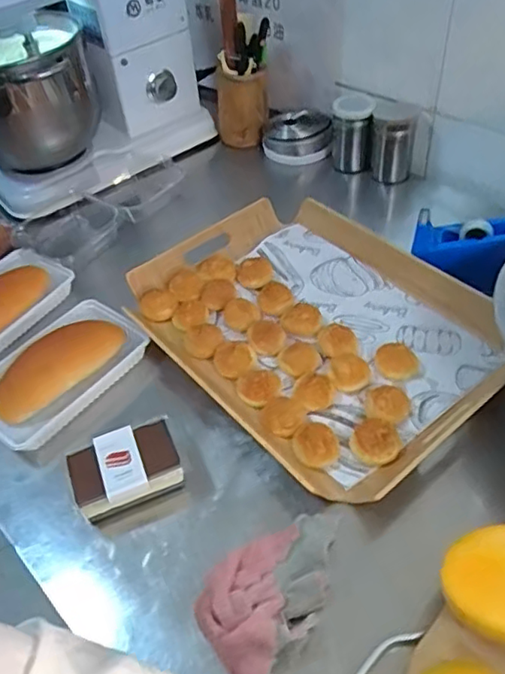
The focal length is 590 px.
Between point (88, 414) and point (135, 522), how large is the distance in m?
0.155

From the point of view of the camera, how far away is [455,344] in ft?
2.305

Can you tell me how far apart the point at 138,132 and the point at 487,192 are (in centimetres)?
60.8

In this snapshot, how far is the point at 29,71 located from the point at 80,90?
32.2cm

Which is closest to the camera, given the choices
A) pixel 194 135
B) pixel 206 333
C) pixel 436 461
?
pixel 436 461

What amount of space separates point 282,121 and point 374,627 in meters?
0.813

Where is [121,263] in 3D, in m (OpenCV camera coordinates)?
(-0.208, -0.116, 0.917)

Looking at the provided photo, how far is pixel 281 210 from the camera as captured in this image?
1.081 metres

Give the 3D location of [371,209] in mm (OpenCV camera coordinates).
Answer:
(206, -222, 1021)

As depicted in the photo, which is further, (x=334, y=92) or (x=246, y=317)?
(x=334, y=92)

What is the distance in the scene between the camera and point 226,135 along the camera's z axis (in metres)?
1.059

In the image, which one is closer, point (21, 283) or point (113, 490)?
point (113, 490)

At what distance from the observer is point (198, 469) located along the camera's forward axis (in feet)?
2.046

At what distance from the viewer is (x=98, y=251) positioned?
2.897 feet

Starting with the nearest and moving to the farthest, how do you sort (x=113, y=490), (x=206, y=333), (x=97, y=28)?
(x=113, y=490), (x=206, y=333), (x=97, y=28)

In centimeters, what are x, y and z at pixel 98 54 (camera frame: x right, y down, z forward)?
(-26.5, -48.6, 98.2)

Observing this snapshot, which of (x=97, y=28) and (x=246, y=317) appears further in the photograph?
(x=97, y=28)

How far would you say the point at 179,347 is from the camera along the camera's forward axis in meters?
0.729

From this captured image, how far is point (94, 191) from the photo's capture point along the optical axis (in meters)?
0.968

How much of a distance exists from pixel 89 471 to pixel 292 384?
0.243m

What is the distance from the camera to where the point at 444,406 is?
64.8 cm

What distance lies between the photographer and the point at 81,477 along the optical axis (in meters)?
0.579

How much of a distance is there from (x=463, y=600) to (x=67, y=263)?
2.073 feet
